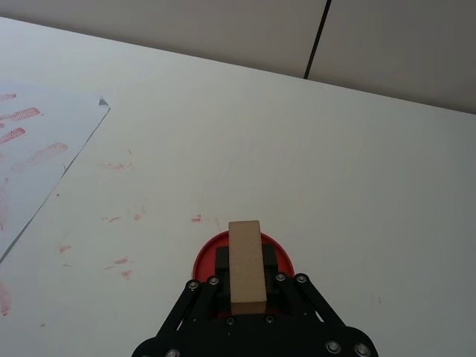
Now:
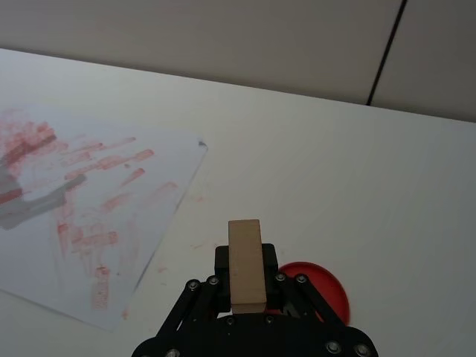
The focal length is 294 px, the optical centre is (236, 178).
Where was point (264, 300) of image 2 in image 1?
on the gripper
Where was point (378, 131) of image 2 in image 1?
[314, 103]
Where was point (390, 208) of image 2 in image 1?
[328, 176]
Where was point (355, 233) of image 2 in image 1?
[294, 201]
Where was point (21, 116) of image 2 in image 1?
out of view
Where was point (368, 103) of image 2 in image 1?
[305, 76]
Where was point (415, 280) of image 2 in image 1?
[354, 246]
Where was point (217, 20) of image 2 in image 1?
out of view
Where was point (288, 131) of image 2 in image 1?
[223, 99]
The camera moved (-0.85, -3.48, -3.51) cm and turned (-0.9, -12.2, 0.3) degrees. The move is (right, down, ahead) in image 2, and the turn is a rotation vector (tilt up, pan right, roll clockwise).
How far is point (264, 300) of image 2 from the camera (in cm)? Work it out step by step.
Match in image 1: it moves with the camera, so can't triangulate
Depth by eye ≈ 13.5 cm
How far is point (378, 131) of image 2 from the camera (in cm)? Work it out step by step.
Match in image 1: (314, 103)
Lens distortion: small
With the camera's turn undone = (314, 103) rotated by (0.9, 12.2, -0.3) degrees = (386, 91)
Shift in y = 91 − 131 = -40 px
Pixels from centre = 91 − 178 = -87 px
Depth = (focal length × move down − pixels from centre × move ahead) ÷ shift = (294 × (-3.48) − (-87) × (-3.51)) ÷ (-40) = (-1023.12 − 305.37) ÷ (-40) = -1328.49 ÷ (-40) = 33.2 cm
